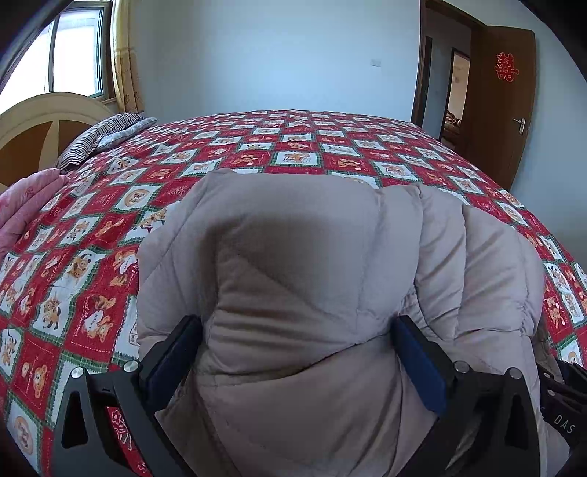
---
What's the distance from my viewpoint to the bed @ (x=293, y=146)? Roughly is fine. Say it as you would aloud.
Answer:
Four hundred sixty-three millimetres.
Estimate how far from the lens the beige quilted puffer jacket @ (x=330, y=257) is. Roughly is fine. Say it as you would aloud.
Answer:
Ninety-five millimetres.
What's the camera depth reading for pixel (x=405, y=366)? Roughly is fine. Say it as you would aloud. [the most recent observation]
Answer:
Seventy-nine millimetres.
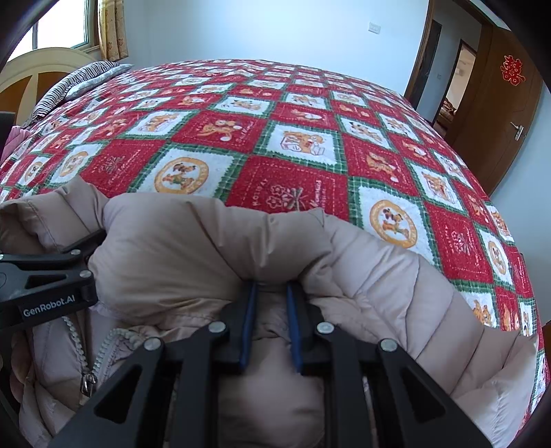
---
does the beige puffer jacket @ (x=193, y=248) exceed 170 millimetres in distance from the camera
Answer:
No.
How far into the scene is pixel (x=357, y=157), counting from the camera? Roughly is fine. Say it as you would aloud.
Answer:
Two hundred fourteen millimetres.
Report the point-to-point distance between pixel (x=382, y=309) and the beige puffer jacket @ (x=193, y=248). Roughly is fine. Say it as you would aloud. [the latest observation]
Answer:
One hundred seven millimetres.
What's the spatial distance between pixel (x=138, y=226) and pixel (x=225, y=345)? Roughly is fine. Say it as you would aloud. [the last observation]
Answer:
Seventy-six millimetres.
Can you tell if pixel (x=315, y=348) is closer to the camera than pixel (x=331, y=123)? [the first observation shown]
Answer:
Yes.
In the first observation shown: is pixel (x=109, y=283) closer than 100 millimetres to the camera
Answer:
No.
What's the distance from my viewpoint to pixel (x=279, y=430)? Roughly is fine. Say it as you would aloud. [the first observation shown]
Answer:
Seventy millimetres.
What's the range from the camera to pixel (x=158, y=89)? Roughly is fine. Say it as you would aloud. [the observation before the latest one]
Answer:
One thousand four hundred fourteen millimetres.
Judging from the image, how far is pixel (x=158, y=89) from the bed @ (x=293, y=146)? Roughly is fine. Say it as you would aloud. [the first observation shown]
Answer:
Two thousand sixty-eight millimetres.
